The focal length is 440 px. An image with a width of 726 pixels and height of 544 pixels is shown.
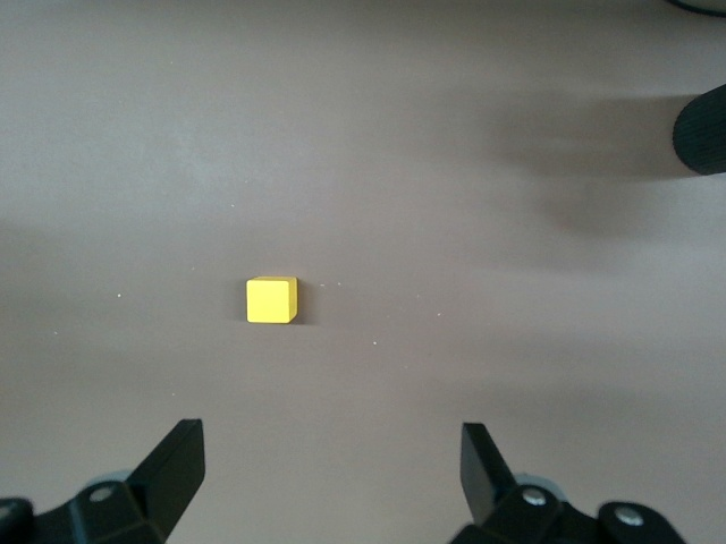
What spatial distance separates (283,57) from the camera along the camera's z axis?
531 millimetres

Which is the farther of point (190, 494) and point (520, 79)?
point (520, 79)

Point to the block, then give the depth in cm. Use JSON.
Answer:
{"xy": [273, 298], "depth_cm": 50.9}

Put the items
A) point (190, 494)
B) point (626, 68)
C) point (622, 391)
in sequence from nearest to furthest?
point (190, 494) → point (626, 68) → point (622, 391)

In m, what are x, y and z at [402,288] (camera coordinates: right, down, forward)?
(0.045, 0.018, 0.552)

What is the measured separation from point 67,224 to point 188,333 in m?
0.210

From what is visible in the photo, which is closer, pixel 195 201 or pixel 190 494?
pixel 190 494

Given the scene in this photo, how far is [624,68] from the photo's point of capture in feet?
1.695

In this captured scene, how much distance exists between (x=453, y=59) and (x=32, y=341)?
0.651 metres

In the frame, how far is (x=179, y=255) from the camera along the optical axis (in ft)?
1.835

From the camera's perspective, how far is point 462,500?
57.5cm

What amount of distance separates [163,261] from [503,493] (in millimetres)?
542

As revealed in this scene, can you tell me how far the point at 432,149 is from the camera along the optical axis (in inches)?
21.03

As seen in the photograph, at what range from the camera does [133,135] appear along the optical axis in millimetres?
547

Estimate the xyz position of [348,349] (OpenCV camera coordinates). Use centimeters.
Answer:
(-2.2, 9.7, 56.2)

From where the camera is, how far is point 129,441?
58.6cm

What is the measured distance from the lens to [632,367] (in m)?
0.550

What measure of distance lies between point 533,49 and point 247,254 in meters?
0.427
